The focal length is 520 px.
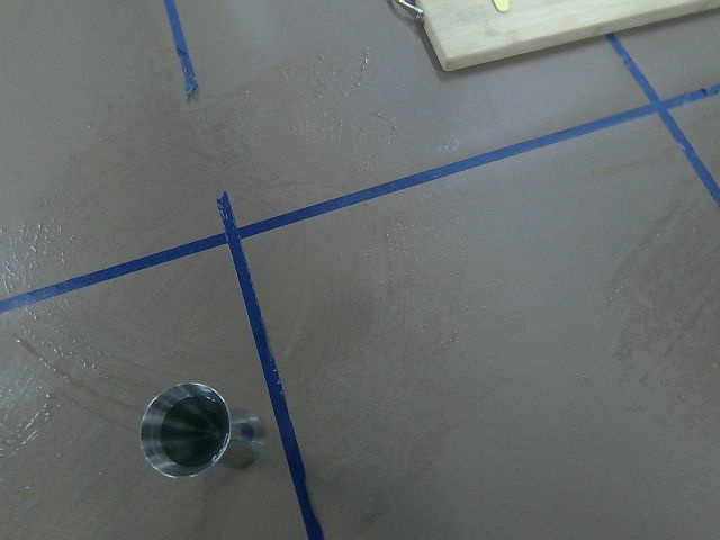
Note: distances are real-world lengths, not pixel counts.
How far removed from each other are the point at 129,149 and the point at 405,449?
0.349m

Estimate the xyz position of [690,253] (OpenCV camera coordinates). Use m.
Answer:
(0.269, -0.016, 0.425)

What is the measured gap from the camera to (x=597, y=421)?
0.380 m

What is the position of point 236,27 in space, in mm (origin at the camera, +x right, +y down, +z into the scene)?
(-122, -242, 516)

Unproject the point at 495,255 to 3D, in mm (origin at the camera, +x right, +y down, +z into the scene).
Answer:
(110, -14, 427)

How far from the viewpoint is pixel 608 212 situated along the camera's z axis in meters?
0.440

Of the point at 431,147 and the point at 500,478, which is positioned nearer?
the point at 500,478

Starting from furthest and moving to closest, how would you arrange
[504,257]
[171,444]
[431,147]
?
[431,147] > [504,257] > [171,444]

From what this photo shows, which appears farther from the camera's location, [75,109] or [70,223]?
[75,109]

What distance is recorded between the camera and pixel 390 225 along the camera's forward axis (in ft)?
1.436

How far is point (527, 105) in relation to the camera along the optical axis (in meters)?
0.479

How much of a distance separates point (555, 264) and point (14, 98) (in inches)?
20.18

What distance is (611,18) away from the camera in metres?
0.494

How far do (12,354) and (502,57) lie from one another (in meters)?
0.492

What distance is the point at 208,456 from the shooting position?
0.989ft

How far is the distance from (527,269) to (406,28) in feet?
0.881

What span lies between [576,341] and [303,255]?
22.5cm

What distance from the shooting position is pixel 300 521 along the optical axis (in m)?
0.360

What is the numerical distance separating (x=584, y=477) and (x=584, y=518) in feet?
0.086

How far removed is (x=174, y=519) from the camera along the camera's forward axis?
0.361 meters

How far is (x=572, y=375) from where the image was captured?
392mm

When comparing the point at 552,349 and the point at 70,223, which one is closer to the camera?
the point at 552,349

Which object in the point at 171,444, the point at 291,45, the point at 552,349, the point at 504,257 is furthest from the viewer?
the point at 291,45
